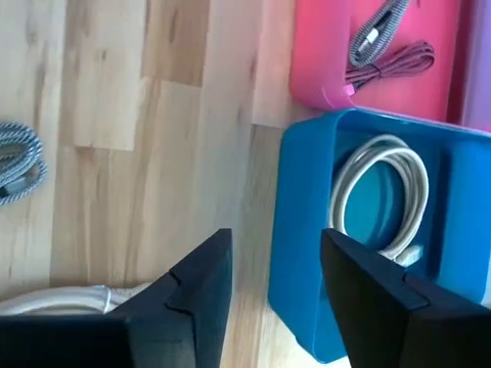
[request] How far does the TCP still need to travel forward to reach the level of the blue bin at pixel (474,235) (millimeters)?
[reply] Around 232 mm.
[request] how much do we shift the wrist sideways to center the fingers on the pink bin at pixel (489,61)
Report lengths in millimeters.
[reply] 257 mm to the right.
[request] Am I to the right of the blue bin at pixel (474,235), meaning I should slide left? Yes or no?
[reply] No.
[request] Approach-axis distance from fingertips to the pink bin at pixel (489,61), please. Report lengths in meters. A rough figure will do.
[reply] Around 0.30 m.
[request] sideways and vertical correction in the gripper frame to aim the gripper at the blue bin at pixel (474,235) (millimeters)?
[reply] 242 mm to the right / 130 mm down.
